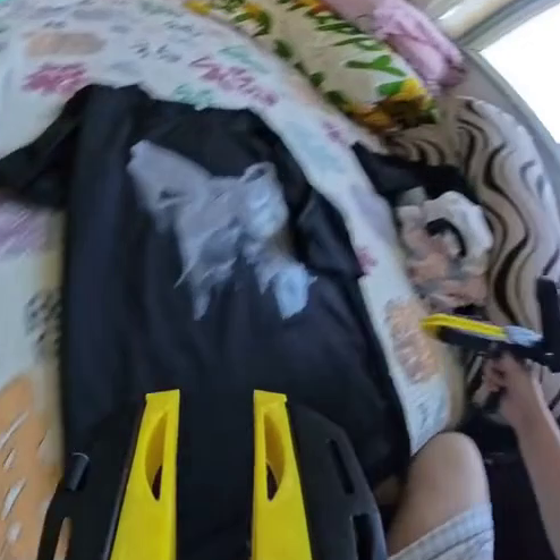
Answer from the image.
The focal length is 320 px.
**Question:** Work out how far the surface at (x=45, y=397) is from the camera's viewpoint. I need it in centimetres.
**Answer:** 25.3 cm, roughly.

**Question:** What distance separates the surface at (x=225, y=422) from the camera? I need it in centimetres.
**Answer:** 35.9 cm, roughly.

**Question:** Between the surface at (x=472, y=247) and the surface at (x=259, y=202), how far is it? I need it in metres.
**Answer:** They're about 0.637 m apart.

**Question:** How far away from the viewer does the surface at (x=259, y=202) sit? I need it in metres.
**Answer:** Estimated at 0.594 m.

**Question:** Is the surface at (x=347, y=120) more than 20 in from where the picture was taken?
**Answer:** Yes

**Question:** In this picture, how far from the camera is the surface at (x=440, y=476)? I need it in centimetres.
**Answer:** 57.4 cm or so.

